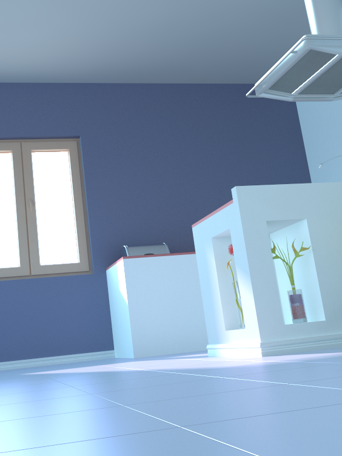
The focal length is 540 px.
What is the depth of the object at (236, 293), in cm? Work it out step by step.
Opposite edges: (228, 259), (243, 328)
Real size ≈ 36.1 cm
Size in pixels = √((243 − 228)² + (328 − 259)²) = 71 px
Depth = focal length × real size ÷ size in pixels = 540 × 36.1 ÷ 71 = 274.6 cm
